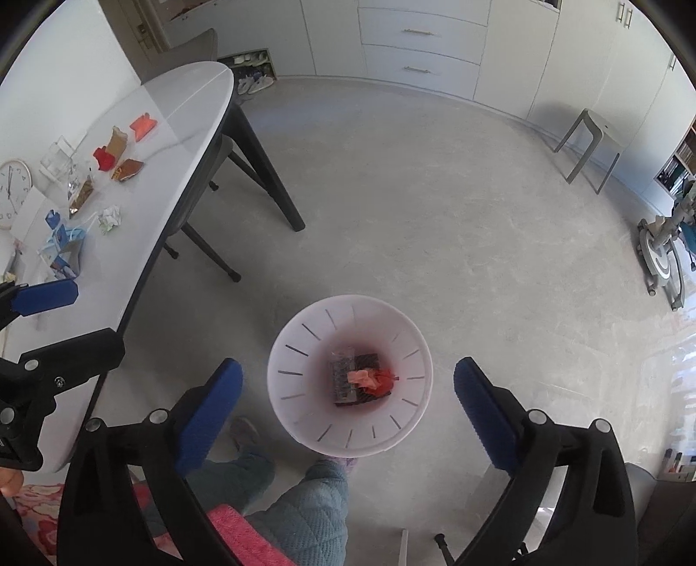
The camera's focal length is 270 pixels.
Which one is less deep in the scene, the surface at column 158, row 239 or the surface at column 469, row 123?
(A) the surface at column 158, row 239 (B) the surface at column 469, row 123
A

Depth of the surface at column 397, row 70 from the viewer?
(A) 74.0 cm (B) 135.4 cm (C) 247.8 cm (D) 40.5 cm
B

How much distance separates the camera from the surface at column 436, row 153?
(A) 292.5 cm (B) 455.4 cm (C) 187.9 cm (D) 120.7 cm
D

Answer this for the image: the surface at column 465, row 187 closer to the camera than the surface at column 315, row 444?
(A) Yes (B) No
B

Camera distance of the surface at column 347, row 366?
(A) 112.8 cm (B) 57.4 cm
B

